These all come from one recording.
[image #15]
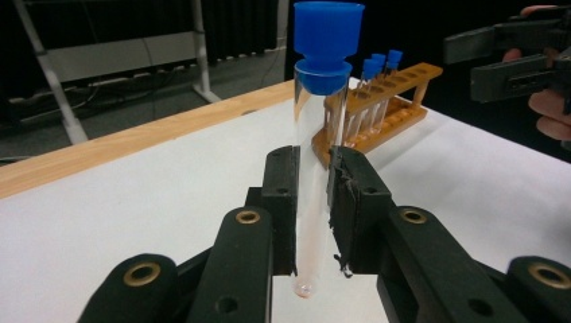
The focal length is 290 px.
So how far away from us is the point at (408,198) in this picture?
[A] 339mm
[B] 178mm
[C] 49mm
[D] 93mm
[A] 339mm
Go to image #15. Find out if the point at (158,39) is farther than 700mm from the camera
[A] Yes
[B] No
[A] Yes
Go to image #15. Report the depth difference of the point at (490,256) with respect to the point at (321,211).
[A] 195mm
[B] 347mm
[A] 195mm
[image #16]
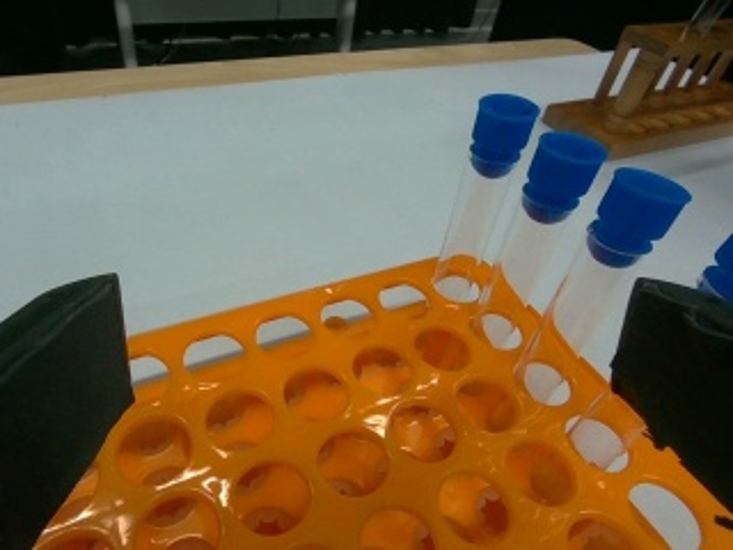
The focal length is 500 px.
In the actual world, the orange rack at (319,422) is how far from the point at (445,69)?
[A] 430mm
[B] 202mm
[A] 430mm
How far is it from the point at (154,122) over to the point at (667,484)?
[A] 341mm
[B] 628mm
[A] 341mm
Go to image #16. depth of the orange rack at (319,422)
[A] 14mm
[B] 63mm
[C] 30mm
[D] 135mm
[D] 135mm
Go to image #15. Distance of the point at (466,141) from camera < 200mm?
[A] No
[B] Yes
[A] No
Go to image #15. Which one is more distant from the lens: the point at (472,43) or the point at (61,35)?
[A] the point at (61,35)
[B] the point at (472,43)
[A] the point at (61,35)
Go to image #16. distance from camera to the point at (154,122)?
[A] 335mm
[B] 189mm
[A] 335mm
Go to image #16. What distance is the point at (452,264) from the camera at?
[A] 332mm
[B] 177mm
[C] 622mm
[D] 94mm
[B] 177mm
